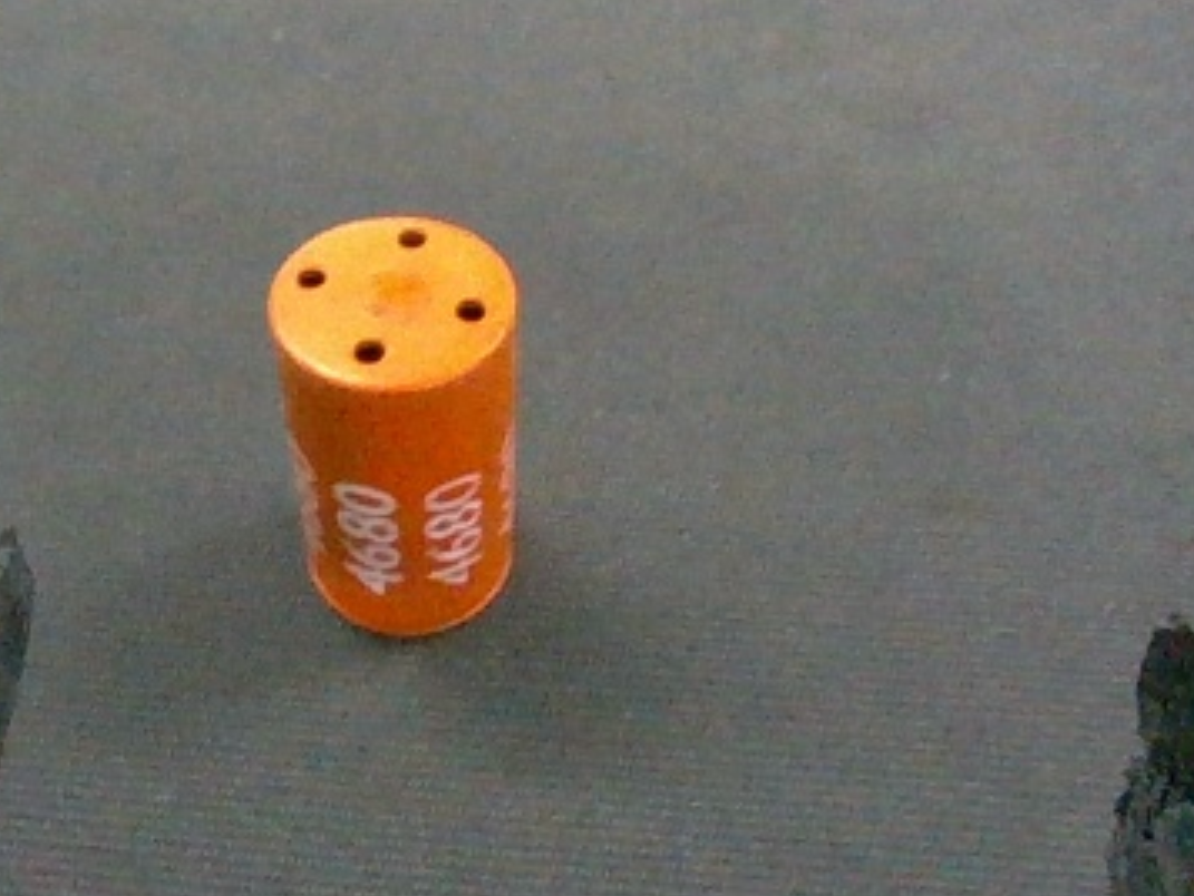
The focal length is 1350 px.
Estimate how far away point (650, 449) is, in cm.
31.5
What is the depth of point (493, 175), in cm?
39.6
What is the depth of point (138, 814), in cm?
25.5
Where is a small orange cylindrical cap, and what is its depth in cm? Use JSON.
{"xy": [389, 309], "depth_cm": 23.8}
